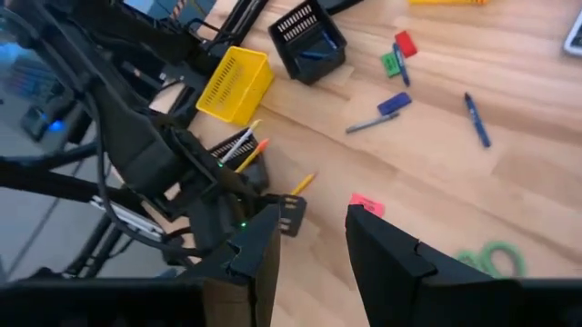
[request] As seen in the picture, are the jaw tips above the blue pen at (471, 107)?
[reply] No.
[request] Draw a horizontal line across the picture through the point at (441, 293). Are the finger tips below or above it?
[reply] The finger tips appear above the point at (441, 293) in the picture.
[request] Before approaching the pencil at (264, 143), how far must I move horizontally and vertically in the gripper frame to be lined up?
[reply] The gripper should go 5.5cm left and 9.7cm down.
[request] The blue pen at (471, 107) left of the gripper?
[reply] No.
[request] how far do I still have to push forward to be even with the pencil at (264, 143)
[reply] 42.1cm forward.
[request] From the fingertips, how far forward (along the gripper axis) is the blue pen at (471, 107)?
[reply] Close to 32.6cm.
